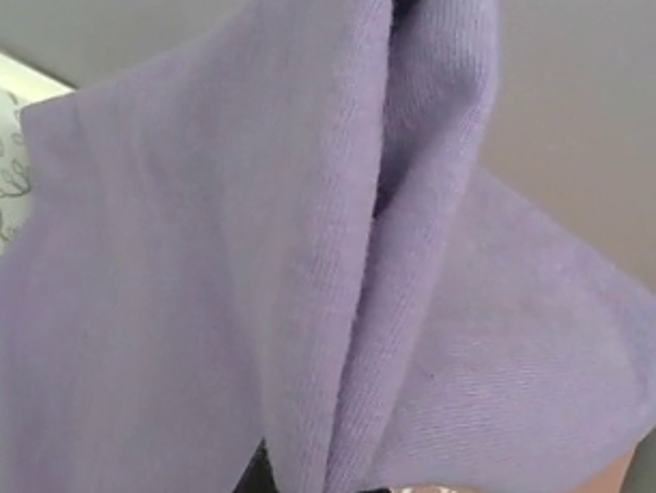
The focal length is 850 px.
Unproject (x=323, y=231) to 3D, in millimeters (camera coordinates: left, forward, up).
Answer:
(1, 106, 2)

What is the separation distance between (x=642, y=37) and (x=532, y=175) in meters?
0.09

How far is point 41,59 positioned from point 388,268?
11.19 inches

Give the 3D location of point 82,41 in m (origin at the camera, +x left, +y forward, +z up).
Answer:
(0.094, 0.332, 0.078)

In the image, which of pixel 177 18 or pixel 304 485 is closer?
pixel 304 485

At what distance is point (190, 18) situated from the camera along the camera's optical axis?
0.30m

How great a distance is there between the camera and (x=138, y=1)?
29.8cm

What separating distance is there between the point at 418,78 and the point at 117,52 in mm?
243

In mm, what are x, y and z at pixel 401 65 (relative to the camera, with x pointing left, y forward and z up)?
(-10, 116, 24)

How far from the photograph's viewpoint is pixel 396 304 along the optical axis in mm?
107

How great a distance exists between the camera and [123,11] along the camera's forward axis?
0.31m

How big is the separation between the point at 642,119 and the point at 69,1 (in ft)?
0.66

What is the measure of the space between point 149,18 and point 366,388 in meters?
0.23

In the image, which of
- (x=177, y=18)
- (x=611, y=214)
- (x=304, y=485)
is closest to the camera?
(x=304, y=485)

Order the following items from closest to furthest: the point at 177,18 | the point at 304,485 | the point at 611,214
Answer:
the point at 304,485 → the point at 177,18 → the point at 611,214

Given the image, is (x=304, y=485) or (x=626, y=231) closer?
(x=304, y=485)

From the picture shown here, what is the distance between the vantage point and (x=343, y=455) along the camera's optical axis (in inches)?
4.00

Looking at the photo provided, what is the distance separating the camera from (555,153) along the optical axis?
0.31 meters

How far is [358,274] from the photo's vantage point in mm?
106

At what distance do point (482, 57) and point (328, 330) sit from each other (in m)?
0.04

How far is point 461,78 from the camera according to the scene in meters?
0.11

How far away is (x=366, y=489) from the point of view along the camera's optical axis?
10.5cm
